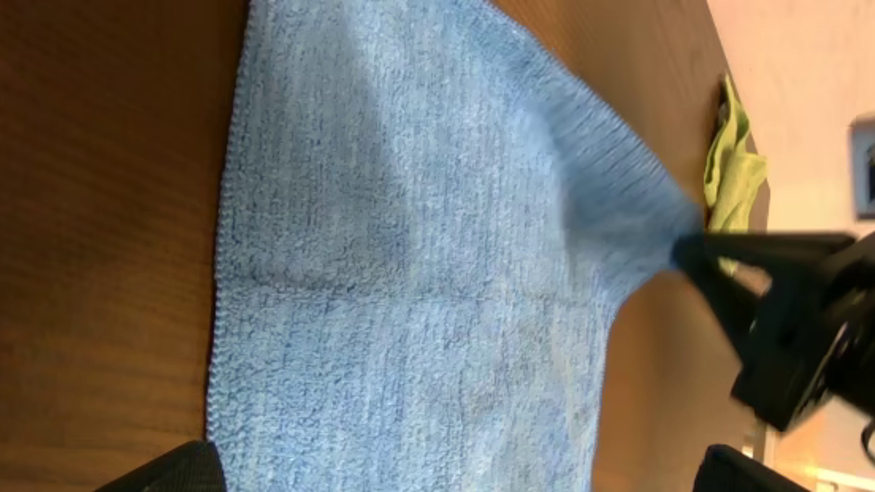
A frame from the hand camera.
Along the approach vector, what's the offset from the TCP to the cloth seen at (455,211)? about 17.0cm
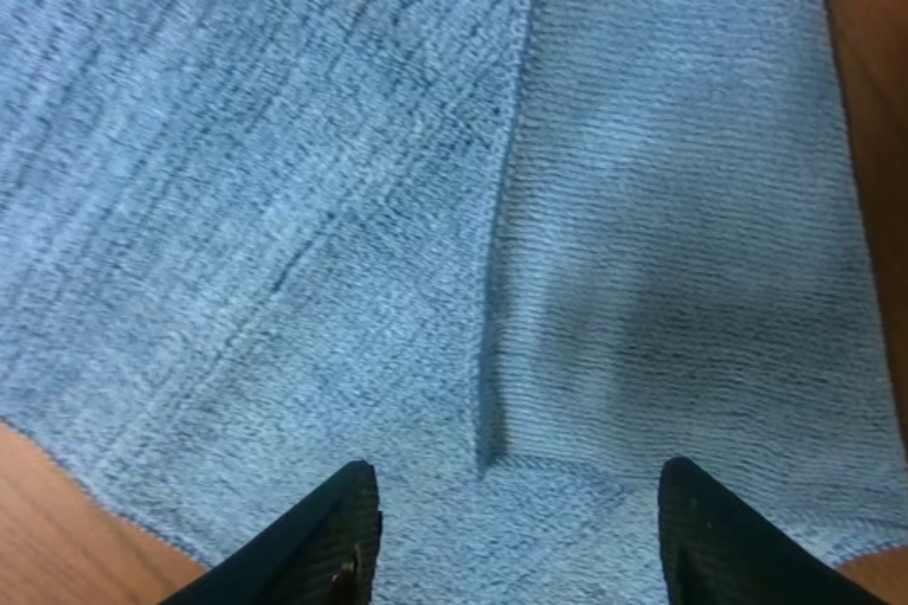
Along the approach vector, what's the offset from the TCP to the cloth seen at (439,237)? about 6.5cm
